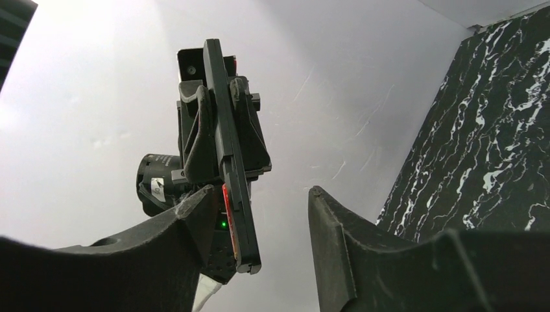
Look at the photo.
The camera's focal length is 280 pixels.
Which is closer to the camera if you compare the surface at [343, 90] and the surface at [331, 245]? Reply in plain English. I'd say the surface at [331, 245].
Is the surface at [408, 132] nearer the camera than the surface at [189, 290] is? True or false? false
Let me check the distance from the surface at [337, 176] to the surface at [525, 247]. Reply in plain English. I get 71.6cm.
How far is the surface at [332, 269] from me, looking through this camera? Reply in plain English. About 9.3cm.
